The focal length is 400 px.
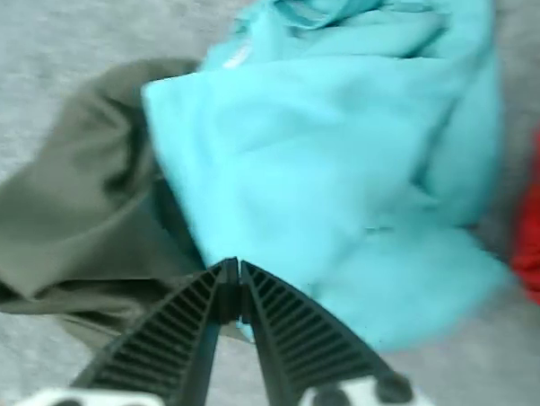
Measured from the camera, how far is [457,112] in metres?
0.212

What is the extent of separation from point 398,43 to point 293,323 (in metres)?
0.163

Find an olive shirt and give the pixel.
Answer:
(77, 208)

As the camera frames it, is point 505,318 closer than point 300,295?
No

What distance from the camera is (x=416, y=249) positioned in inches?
8.29

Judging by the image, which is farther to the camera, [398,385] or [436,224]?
[436,224]

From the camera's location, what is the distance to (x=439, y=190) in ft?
0.683

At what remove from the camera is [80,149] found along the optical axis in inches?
9.02

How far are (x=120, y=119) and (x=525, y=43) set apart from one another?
0.734 ft

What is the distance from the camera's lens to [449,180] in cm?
20.7

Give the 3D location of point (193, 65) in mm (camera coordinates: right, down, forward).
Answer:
(-49, -87, 256)

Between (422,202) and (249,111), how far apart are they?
99 mm

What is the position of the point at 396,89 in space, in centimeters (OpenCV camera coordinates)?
(6.1, -5.5, 19.7)

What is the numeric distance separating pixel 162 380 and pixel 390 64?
0.171 m

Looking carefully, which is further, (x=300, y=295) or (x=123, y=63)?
(x=123, y=63)

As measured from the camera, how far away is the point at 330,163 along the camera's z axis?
0.196 metres

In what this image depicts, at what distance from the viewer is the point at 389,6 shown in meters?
0.223

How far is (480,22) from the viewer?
0.696ft
